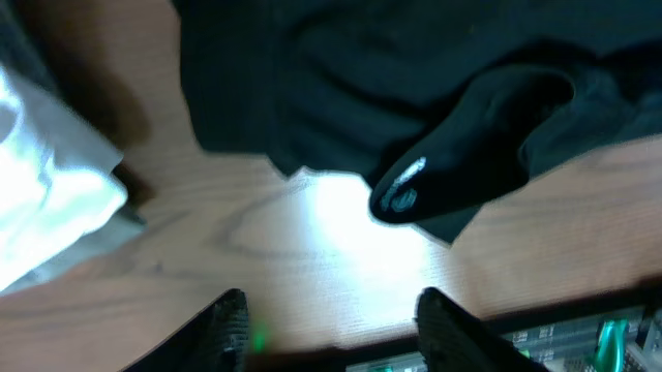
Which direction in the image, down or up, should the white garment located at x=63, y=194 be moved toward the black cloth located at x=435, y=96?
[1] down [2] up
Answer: 2
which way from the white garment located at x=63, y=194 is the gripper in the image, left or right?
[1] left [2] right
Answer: 2
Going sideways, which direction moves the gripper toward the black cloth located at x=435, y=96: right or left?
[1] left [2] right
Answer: 2
